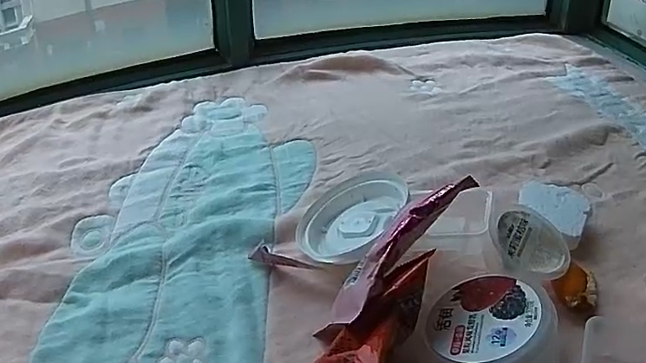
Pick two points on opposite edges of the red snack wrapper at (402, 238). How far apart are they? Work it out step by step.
Actual size ≈ 13.2 cm
Edges: (317, 336), (452, 183)
Size in the image = √((452 − 317)² + (336 − 183)²) = 204 px
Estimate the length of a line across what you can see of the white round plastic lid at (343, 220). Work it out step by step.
Actual size ≈ 9.3 cm
Edges: (312, 258), (386, 172)
Size in the image = √((386 − 312)² + (258 − 172)²) = 113 px
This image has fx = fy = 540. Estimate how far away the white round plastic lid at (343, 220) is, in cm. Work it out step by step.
Distance from the camera = focal length × actual size ÷ size in the image = 540 × 9.3 ÷ 113 = 44.4 cm
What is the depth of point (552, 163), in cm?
53.4
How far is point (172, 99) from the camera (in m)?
0.625
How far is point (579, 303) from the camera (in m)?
0.363
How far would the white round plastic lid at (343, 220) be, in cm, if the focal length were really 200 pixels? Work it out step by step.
Distance from the camera = focal length × actual size ÷ size in the image = 200 × 9.3 ÷ 113 = 16.5 cm
